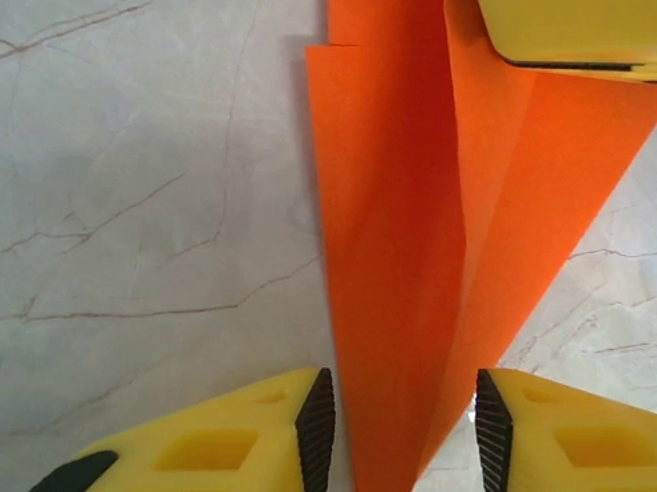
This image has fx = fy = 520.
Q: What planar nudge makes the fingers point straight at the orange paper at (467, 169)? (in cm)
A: right: 1.3cm, up: 3.2cm
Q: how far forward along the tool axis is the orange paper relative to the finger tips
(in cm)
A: around 2.7cm
